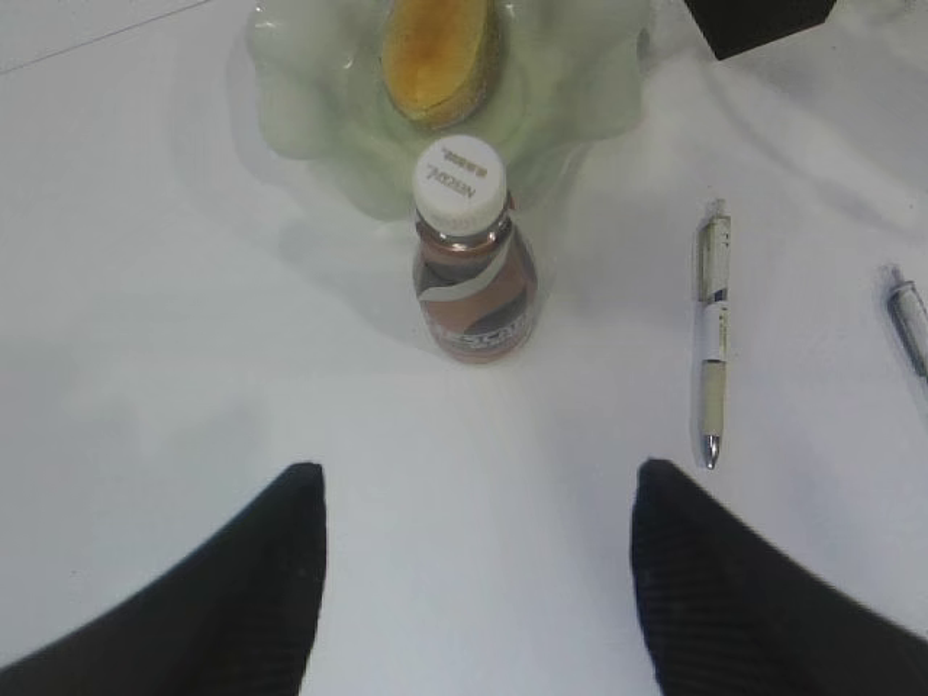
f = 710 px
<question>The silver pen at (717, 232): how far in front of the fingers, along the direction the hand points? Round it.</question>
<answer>11 inches</answer>
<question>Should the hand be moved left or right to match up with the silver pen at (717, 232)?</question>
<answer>right</answer>
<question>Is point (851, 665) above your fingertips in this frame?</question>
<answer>no</answer>
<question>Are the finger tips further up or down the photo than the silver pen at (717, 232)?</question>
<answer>down</answer>
